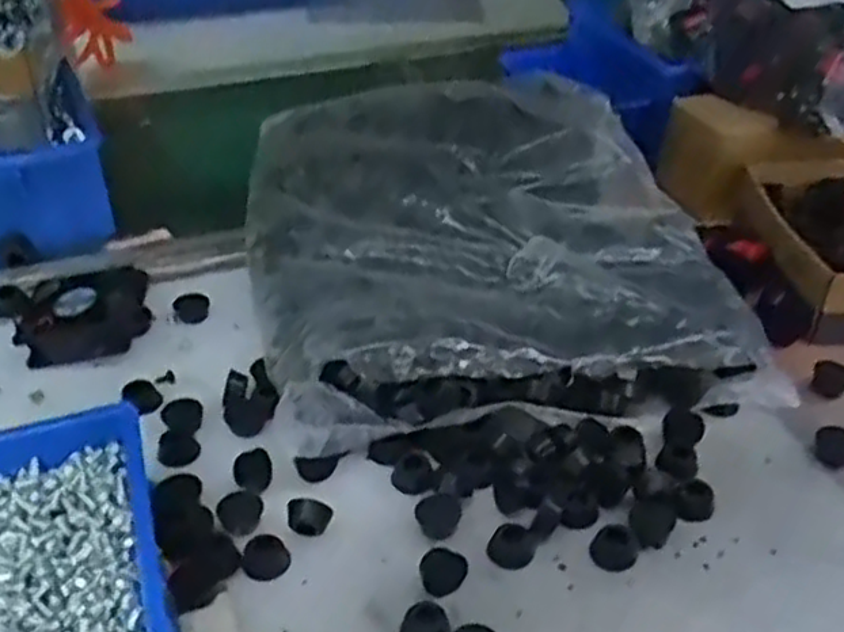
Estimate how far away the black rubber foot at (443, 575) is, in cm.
46.0
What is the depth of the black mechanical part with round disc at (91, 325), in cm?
60.1
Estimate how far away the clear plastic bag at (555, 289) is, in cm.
63.7
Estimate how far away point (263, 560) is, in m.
0.462
